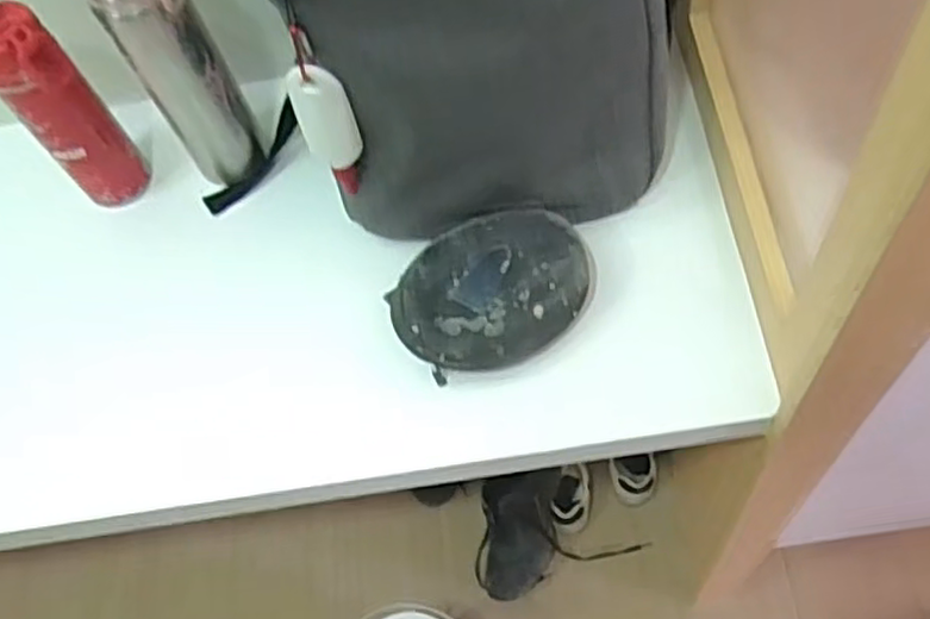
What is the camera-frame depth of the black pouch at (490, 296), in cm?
72.2
